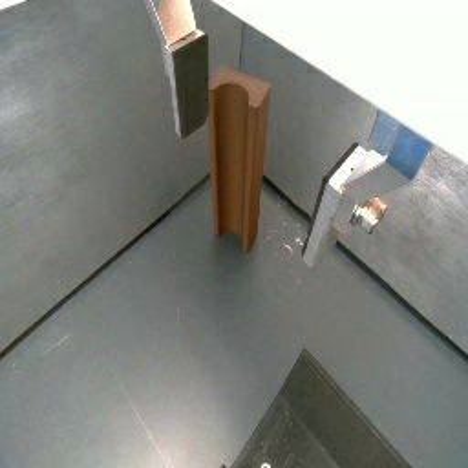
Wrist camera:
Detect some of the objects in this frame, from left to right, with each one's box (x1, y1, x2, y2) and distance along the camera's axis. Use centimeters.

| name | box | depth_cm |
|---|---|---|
| brown grooved block | [208, 68, 271, 252] | 25.5 |
| black plastic tray | [232, 351, 410, 468] | 24.6 |

